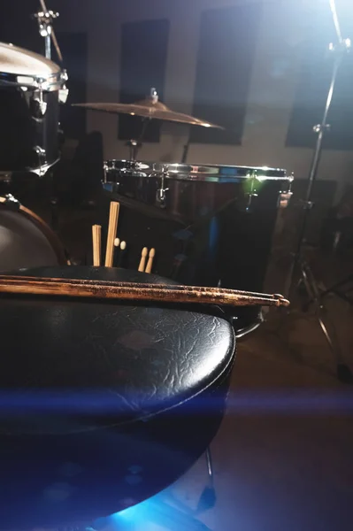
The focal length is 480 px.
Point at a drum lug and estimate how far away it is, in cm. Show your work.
Position in the image: (162, 191)
Edge pixels: (160, 207), (164, 167)
Size in pixels = √((164 − 160)² + (207 − 167)²) = 40 px
True size ≈ 8.1 cm
Depth = focal length × true size / size in pixels = 480 × 8.1 / 40 = 97.2 cm
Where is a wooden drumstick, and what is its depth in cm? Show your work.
Position in the image: (111, 233)
Edge pixels: (108, 266), (115, 201)
Size in pixels = √((115 − 108)² + (266 − 201)²) = 65 px
True size ≈ 14.6 cm
Depth = focal length × true size / size in pixels = 480 × 14.6 / 65 = 107.8 cm
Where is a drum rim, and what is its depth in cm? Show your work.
Position in the image: (194, 171)
Edge pixels: (103, 167), (293, 178)
Size in pixels = √((293 − 103)² + (178 − 167)²) = 190 px
True size ≈ 37.8 cm
Depth = focal length × true size / size in pixels = 480 × 37.8 / 190 = 95.5 cm
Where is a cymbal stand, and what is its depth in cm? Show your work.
Position in the image: (137, 142)
Edge pixels: (130, 160), (148, 118)
Size in pixels = √((148 − 130)² + (160 − 118)²) = 46 px
True size ≈ 12.0 cm
Depth = focal length × true size / size in pixels = 480 × 12.0 / 46 = 125.2 cm
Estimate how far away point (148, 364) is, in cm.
54.0
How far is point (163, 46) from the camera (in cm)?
127.8
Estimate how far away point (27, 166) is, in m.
0.93
